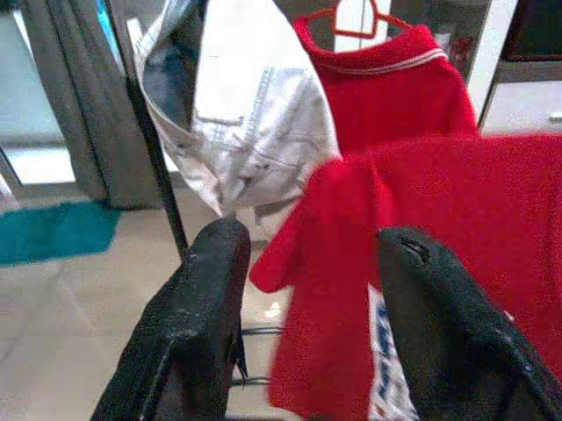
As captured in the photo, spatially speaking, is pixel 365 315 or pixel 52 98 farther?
pixel 52 98

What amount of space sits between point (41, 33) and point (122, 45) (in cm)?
80.3

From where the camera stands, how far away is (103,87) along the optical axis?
3.702 feet

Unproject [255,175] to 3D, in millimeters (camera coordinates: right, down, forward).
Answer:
(-36, -42, 451)

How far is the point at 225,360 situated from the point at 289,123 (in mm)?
362

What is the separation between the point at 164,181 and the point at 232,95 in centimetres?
24.1

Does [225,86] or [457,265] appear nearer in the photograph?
[457,265]

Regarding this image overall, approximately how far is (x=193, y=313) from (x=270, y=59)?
360 mm

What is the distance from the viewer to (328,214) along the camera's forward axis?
0.249 m

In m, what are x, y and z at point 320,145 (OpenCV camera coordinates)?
(0.043, -0.076, 0.420)

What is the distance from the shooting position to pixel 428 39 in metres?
0.373

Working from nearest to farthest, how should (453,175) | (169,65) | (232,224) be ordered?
(232,224) < (453,175) < (169,65)

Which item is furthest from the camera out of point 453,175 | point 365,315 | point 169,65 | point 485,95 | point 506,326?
point 485,95

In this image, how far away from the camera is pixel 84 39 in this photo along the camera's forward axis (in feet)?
3.413

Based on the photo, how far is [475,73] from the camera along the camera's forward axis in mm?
944

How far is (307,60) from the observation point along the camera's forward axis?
0.376m

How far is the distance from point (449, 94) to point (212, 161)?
0.912 ft

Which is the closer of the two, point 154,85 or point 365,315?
point 365,315

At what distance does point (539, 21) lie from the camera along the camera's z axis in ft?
2.886

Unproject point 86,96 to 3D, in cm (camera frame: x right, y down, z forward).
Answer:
(-62.8, -36.2, 113.3)

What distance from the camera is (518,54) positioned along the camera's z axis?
928 mm

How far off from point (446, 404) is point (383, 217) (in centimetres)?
16.1

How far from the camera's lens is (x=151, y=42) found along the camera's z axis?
0.405 meters
